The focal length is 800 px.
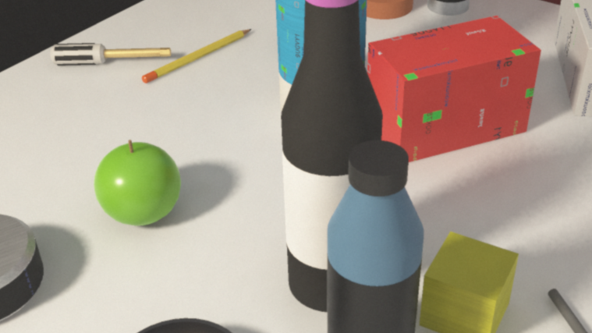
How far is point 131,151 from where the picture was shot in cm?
58.0

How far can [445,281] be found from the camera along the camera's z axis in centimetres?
48.9

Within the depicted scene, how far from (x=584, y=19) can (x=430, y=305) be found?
34.2 centimetres

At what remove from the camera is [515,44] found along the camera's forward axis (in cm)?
64.7

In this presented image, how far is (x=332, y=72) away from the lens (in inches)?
17.15

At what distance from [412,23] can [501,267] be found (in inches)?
16.43

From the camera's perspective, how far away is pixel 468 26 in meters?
0.673

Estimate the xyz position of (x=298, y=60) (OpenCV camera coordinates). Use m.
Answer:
(0.002, -0.088, 0.665)

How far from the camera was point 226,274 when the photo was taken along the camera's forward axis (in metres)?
0.562

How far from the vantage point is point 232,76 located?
77.6 centimetres

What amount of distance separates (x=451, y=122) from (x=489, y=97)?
0.037 m

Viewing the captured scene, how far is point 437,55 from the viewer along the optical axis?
0.636 meters

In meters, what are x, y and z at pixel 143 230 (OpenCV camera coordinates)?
(-0.114, 0.048, 0.602)

